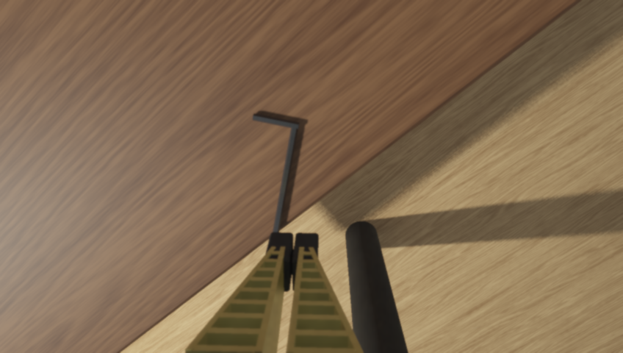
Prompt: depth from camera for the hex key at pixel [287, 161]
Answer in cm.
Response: Roughly 16.6 cm.

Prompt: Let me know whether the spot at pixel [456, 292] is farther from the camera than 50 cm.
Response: Yes.

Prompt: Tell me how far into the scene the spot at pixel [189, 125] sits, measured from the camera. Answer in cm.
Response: Roughly 16.6 cm.

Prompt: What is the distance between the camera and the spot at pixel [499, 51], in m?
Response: Roughly 0.151 m.

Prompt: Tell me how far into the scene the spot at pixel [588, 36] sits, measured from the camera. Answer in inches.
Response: Roughly 34.1 in.

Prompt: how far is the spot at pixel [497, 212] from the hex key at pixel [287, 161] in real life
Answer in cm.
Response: Roughly 99.5 cm.

